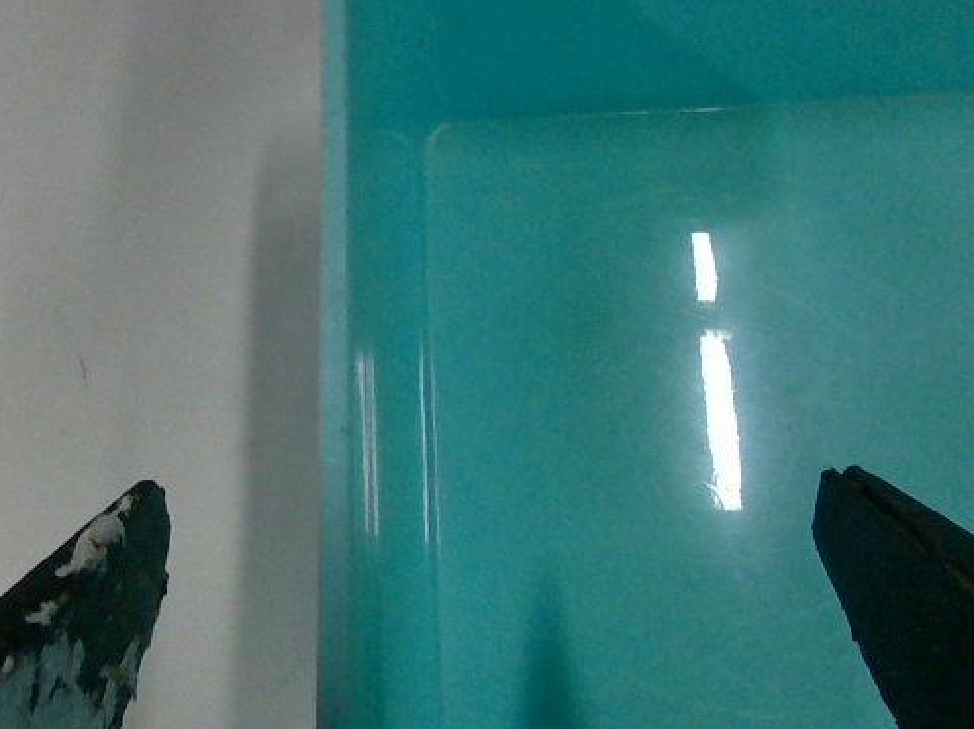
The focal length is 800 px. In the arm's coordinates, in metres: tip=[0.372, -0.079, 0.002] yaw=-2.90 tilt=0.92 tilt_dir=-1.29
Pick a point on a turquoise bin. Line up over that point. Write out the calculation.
Turquoise bin: pixel (682, 104)
Going straight down, the gripper lands at: (491, 567)
Error right in the image: about 0.059 m
Error up in the image: about 0.120 m
Image right, in the arm's axes = (cos(yaw), sin(yaw)) = (cos(-2.90), sin(-2.90)) = (-0.971, -0.239)
Image up, in the arm's axes = (-sin(yaw), cos(yaw)) = (0.239, -0.971)
Move = error right * image right + error up * image up = 0.059 * (-0.971, -0.239) + 0.120 * (0.239, -0.971) = (-0.029, -0.131) m
Target = tip + move = (0.372, -0.079) + (-0.029, -0.131) = (0.343, -0.210) m
Distance to move = sqrt((-0.029)^2 + (-0.131)^2) = 0.134 m
Lined up to begin with (within 0.02 m)? 0.134 >= 0.02, so no
